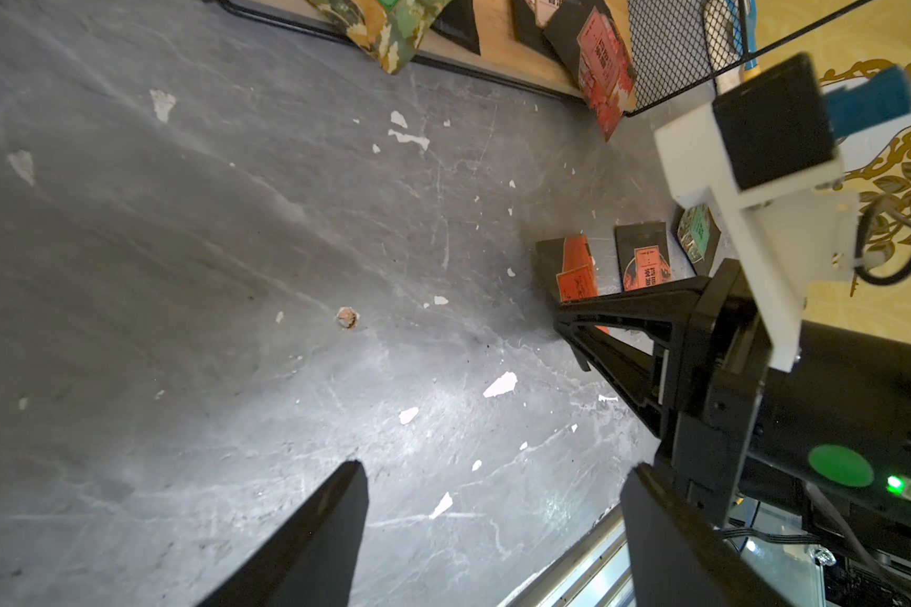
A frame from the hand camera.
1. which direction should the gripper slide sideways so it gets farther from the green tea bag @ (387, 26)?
right
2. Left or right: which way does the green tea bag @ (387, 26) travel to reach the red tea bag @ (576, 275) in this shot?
right
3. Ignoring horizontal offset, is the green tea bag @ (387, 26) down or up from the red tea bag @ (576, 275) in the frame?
up
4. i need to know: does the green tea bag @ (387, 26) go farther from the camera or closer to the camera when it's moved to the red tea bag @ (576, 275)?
farther
